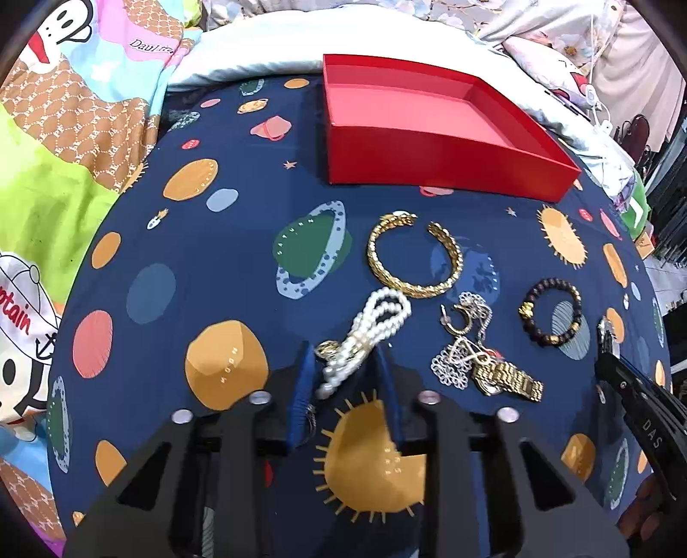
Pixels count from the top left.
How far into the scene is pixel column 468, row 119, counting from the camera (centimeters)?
approximately 27cm
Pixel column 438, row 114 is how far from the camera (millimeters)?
approximately 267mm
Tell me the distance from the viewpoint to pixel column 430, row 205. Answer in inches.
approximately 7in
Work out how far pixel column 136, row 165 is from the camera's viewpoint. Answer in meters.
approximately 0.22m
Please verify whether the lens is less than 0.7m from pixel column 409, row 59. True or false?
true
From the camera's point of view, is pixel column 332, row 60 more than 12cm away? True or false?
true
